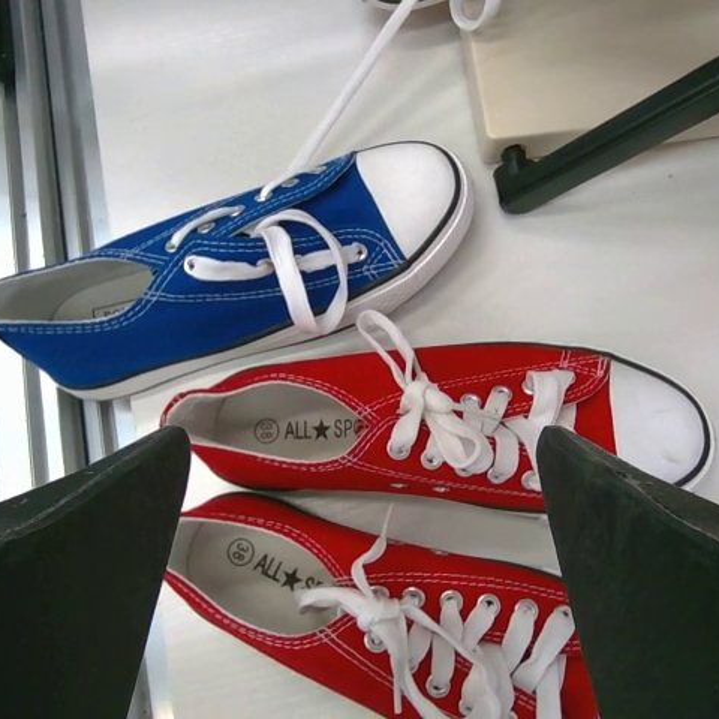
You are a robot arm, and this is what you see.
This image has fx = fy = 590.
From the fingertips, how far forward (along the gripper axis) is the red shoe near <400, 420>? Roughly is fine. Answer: 6 centimetres.
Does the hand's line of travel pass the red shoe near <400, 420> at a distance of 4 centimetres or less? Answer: No.
